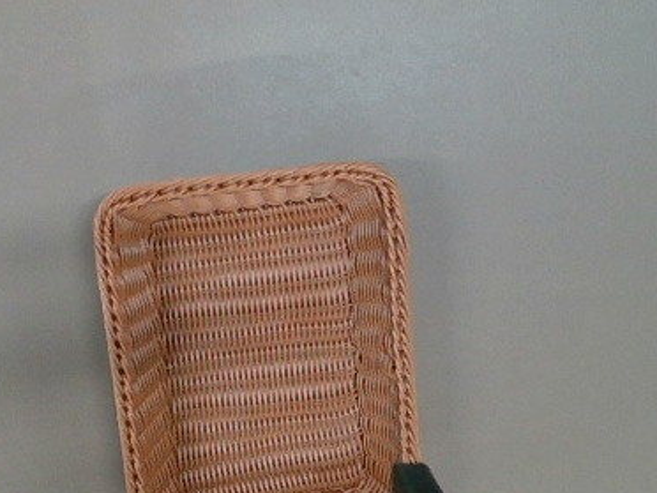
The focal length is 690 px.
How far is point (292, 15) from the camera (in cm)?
57.0
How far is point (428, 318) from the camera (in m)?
0.606
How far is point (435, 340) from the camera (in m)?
0.609
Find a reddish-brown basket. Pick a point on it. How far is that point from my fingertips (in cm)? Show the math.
Where the fingertips would meet: at (192, 478), depth ≈ 16.4 cm
Reddish-brown basket: at (255, 295), depth ≈ 59.9 cm
Forward = object depth - fingertip depth = 59.9 - 16.4 = 43.5 cm
Right of the fingertips ≈ 2.6 cm
Down from the fingertips ≈ -0.1 cm
Distance = √(forward² + right² + down²) = √(43.5² + 2.6² + (-0.1)²) = 43.6 cm
